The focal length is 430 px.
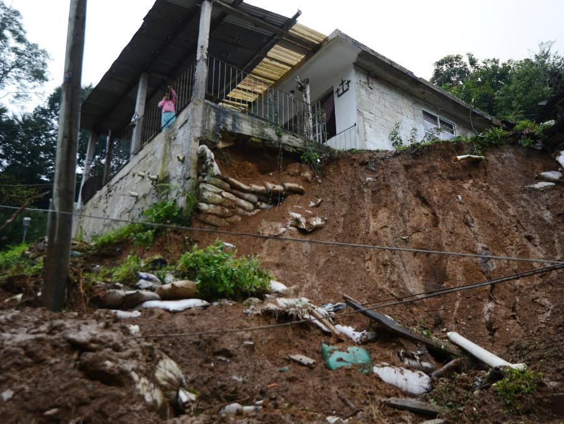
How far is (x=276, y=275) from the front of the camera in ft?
21.4

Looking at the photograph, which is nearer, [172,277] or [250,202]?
[172,277]

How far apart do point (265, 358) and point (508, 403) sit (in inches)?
89.2

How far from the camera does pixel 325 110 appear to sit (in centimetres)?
1154

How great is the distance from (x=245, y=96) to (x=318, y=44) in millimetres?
2596

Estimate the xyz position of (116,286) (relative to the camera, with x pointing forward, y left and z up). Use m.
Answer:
(5.08, 1.98, -0.89)

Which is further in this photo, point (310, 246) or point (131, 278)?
point (310, 246)

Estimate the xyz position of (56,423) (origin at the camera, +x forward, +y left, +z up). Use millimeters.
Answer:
(2507, 1339, -1252)

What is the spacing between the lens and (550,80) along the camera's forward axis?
13.1 m

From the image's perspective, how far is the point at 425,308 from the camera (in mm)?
6079

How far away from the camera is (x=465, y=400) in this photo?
4.08 m

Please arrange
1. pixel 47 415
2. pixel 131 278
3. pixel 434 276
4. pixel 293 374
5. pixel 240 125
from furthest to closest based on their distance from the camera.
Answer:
pixel 240 125, pixel 434 276, pixel 131 278, pixel 293 374, pixel 47 415

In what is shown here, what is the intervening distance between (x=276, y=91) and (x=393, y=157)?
15.1 feet

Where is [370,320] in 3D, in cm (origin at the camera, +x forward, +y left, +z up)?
(538, -111, -136)

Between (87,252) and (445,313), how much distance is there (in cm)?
559

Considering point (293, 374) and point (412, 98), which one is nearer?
point (293, 374)

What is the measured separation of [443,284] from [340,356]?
8.73ft

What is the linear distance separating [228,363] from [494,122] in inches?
485

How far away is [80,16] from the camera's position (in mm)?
4491

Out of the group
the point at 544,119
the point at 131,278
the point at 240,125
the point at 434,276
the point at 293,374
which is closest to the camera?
the point at 293,374

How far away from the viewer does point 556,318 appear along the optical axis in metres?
5.56

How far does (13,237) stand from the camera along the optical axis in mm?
14097

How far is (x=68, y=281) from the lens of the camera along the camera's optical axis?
416 cm
